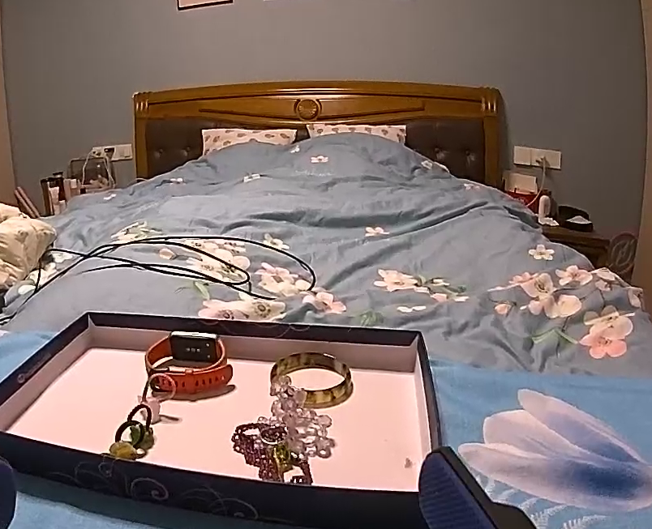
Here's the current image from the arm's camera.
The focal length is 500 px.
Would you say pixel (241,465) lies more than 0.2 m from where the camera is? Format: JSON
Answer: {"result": true}
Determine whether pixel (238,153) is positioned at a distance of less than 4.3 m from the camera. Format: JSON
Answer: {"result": true}
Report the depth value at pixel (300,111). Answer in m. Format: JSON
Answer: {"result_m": 2.30}
